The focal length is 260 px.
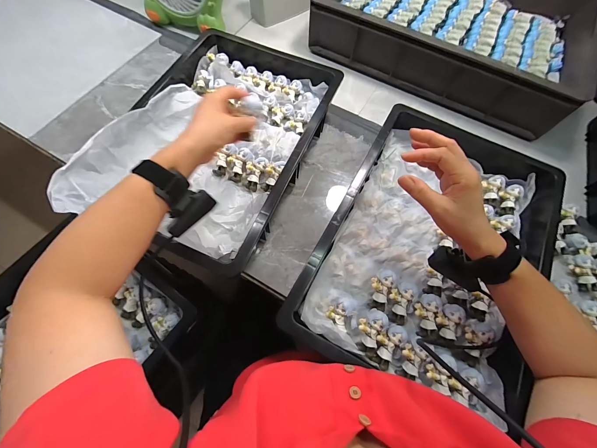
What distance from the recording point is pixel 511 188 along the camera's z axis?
0.425 meters

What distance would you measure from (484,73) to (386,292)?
438 millimetres

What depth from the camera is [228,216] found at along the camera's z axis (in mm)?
424

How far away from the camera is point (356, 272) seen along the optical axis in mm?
407

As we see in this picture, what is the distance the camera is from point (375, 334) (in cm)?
35.3

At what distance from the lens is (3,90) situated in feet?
1.758

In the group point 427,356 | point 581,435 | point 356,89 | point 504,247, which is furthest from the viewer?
point 356,89

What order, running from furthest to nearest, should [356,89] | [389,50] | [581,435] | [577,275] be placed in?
[356,89] > [389,50] > [577,275] > [581,435]

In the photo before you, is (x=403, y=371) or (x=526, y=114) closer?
(x=403, y=371)

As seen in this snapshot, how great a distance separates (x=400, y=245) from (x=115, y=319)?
15.29 inches

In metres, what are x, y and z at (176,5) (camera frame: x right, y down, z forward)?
(-0.272, -0.486, 0.579)

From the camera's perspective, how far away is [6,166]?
4.560 feet

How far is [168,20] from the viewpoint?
612mm

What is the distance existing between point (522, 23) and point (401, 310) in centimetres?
66.4

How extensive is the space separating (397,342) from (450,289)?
0.122 meters

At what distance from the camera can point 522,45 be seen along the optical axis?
1.720 feet

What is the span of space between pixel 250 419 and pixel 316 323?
16.5 centimetres

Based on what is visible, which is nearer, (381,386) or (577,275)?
(381,386)

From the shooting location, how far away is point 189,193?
1.028ft

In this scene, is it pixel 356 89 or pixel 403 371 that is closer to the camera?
pixel 403 371

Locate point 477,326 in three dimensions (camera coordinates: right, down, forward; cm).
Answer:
(24.9, 14.3, 35.8)

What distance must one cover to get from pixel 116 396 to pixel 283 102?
493 millimetres

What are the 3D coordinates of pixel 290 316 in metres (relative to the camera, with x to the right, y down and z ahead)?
(-0.010, 0.117, 0.326)
